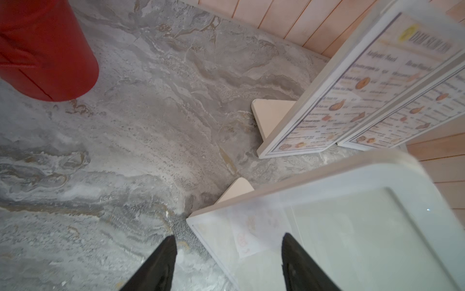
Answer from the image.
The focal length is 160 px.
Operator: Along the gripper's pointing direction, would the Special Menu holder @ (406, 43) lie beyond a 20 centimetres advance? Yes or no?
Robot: No.
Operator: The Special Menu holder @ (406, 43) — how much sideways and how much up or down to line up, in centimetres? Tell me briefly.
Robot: I'd say 15.9 centimetres to the right and 10.1 centimetres up.
